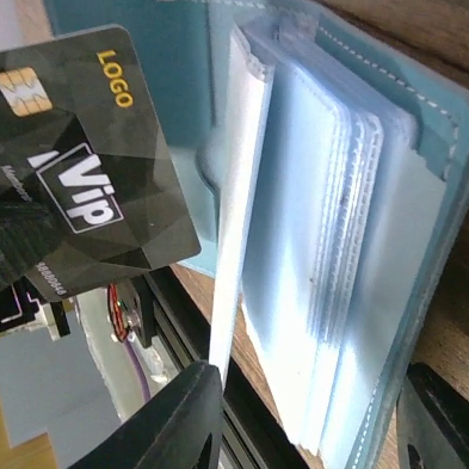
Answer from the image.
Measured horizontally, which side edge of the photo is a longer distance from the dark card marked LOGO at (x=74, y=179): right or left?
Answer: right
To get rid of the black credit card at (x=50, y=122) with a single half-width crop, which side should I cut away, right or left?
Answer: left
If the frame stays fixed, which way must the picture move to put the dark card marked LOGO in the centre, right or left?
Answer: right
